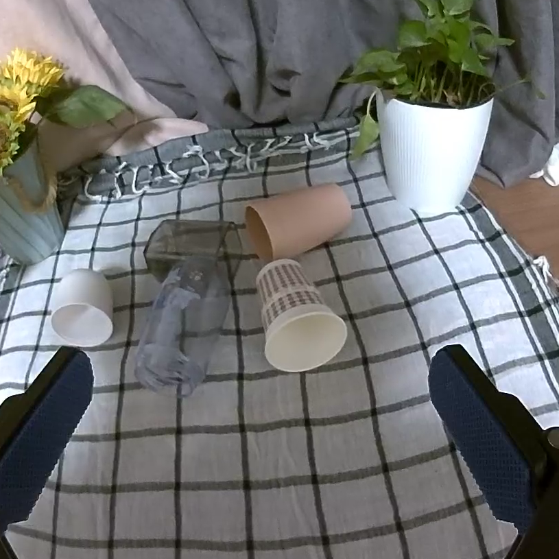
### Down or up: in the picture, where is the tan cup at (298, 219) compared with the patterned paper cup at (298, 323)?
up

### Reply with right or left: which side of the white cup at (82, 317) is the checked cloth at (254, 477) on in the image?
right

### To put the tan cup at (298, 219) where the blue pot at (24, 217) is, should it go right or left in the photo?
left

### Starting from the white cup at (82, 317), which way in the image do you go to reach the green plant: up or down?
up

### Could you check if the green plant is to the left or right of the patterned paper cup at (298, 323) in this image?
right

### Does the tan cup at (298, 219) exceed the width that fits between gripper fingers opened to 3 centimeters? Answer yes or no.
Yes.

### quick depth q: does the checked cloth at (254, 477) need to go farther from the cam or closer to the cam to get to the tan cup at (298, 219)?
farther

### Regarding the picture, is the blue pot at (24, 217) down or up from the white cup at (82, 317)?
up

